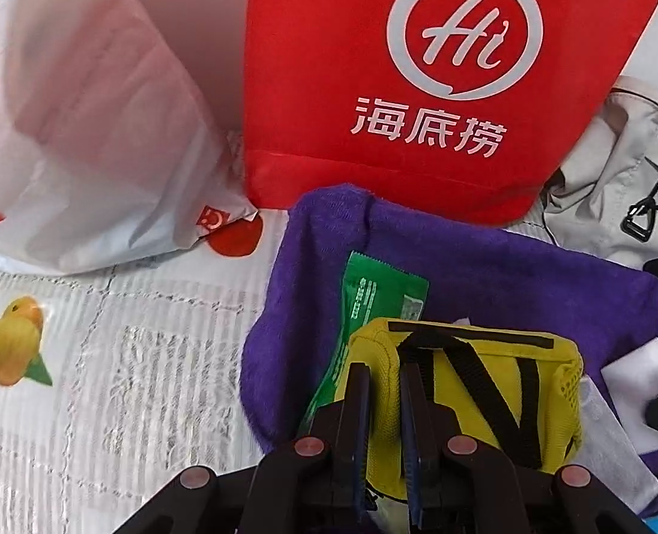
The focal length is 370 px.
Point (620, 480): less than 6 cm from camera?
no
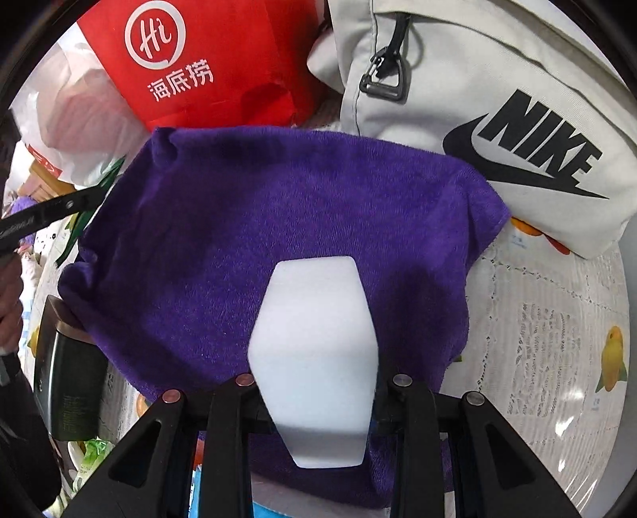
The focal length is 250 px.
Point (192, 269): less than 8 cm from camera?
no
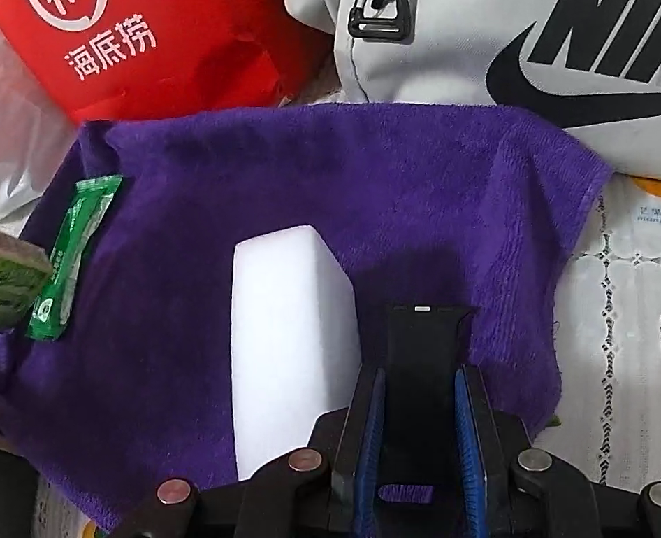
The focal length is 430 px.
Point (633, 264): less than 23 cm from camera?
yes
